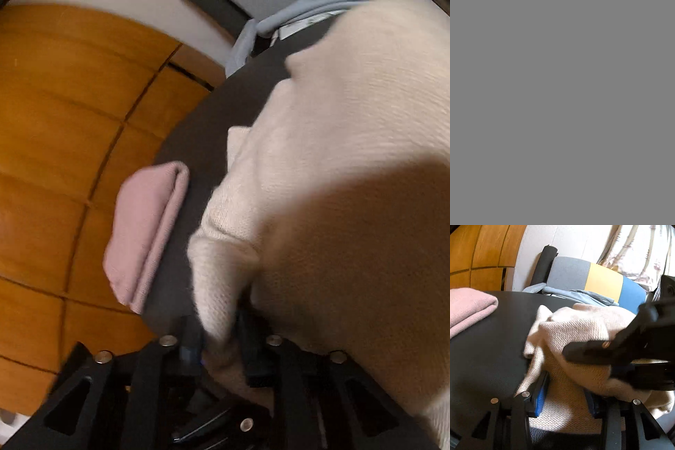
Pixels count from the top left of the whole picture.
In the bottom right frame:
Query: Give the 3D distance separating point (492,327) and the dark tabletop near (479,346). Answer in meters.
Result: roughly 0.063 m
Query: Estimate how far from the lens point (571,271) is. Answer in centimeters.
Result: roughly 88.8 cm
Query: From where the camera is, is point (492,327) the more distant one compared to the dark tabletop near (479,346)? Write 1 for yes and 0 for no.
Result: 1
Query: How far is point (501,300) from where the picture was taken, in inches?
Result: roughly 13.6 in
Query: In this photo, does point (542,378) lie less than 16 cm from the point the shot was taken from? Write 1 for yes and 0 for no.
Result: 1
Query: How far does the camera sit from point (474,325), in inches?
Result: roughly 7.6 in
